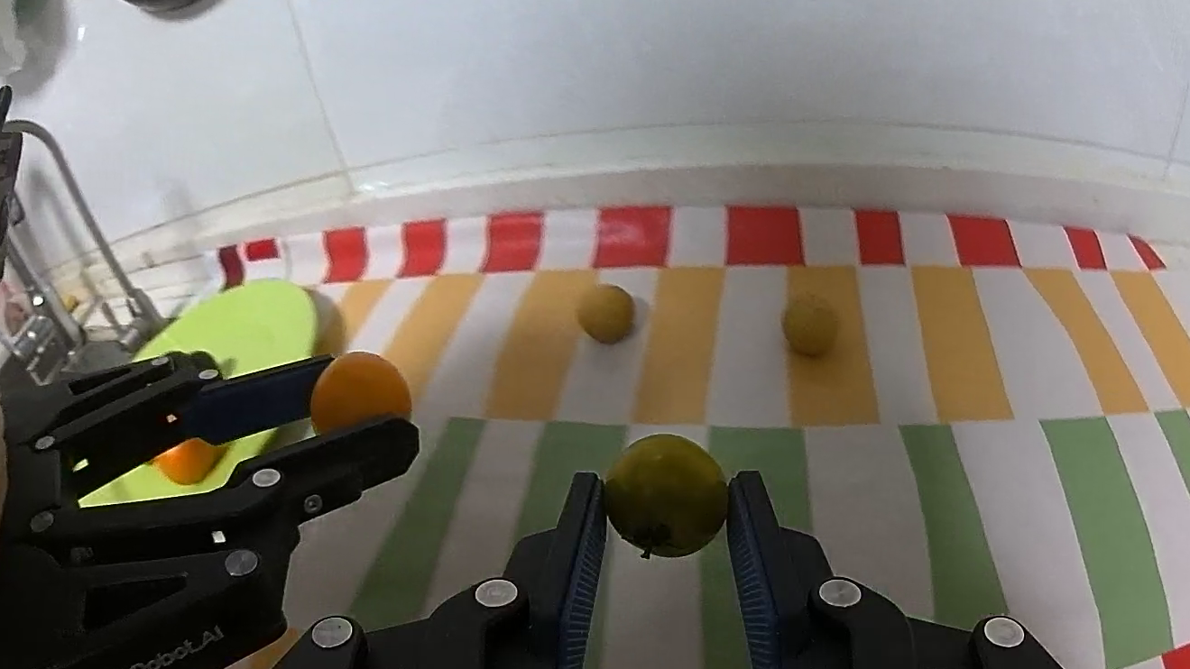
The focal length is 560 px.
Tell me if the small yellow-green fruit near [604, 310] would slide into a 1 centimetre opening without touching the sides.
No
Tell me how wide the greenish-yellow fruit near [665, 493] is.
2.6 centimetres
Which one's nearer, the striped cloth near [1030, 428] or the round lime-green plate near [253, 326]?
The striped cloth
